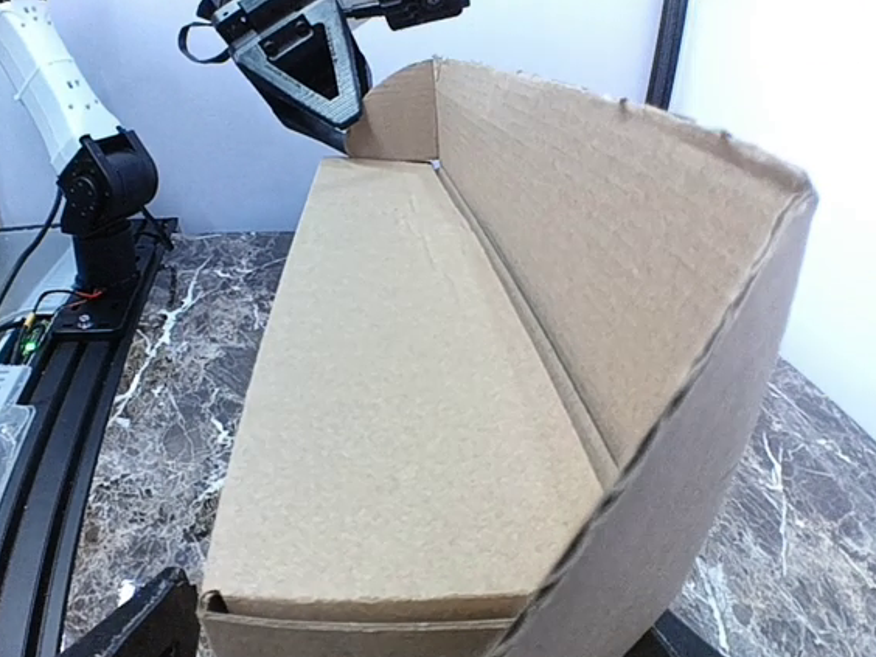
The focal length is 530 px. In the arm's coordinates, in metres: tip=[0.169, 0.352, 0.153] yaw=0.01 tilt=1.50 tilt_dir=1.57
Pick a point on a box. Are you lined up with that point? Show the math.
Box: at (521, 348)
Spot straight below the gripper: (396, 603)
Gap right in the picture ≈ 0.022 m
Gap up in the picture ≈ 0.038 m
Picture right, in the arm's axes = (cos(yaw), sin(yaw)) = (cos(0.01), sin(0.01)) = (1.000, 0.010)
Picture up, in the arm's axes = (-sin(yaw), cos(yaw)) = (-0.010, 1.000)
Move = gap right × picture right + gap up × picture up = 0.022 × (1.000, 0.010) + 0.038 × (-0.010, 1.000) = (0.022, 0.038) m
Target = tip + move = (0.169, 0.352) + (0.022, 0.038) = (0.191, 0.390) m
Length of the move = √(0.022² + 0.038²) = 0.044 m
Lined up (within 0.02 m)? 0.044 ≥ 0.02, so no
